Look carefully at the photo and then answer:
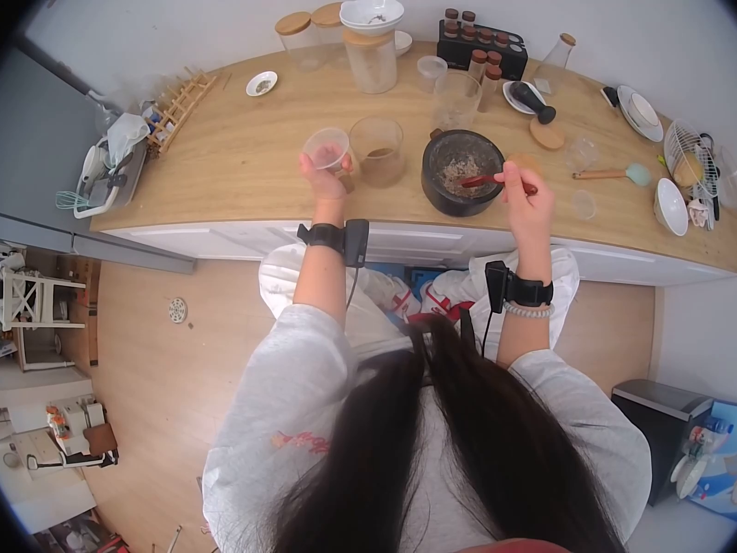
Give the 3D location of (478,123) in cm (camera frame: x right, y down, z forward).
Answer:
(22.3, -31.7, 49.5)

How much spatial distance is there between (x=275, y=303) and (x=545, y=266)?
0.49m

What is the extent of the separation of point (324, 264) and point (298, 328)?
0.331 feet

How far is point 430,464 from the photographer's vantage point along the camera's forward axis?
20.3 cm

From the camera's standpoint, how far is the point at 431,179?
408 mm

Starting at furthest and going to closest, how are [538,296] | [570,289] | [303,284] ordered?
[570,289] > [303,284] > [538,296]

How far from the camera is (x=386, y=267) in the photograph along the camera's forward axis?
3.452ft

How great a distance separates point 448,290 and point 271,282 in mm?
487

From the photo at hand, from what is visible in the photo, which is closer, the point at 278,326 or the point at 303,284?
the point at 278,326

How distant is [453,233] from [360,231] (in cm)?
29.1

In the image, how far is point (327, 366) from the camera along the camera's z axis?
0.33 meters

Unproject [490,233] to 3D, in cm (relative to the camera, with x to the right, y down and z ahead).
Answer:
(27.6, -9.9, 60.1)

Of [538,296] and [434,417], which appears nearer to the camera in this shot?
[434,417]

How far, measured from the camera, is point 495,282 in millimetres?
355

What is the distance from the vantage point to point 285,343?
1.141ft

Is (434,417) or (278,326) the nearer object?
(434,417)

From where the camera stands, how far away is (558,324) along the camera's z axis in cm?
47.6

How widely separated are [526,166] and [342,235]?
0.39m

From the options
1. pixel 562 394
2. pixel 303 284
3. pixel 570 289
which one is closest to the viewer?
pixel 562 394

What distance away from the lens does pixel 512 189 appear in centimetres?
29.2

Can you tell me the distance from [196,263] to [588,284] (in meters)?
2.10

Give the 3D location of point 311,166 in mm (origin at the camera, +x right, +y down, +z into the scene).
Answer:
(-81, -154, 374)

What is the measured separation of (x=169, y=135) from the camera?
0.60 meters
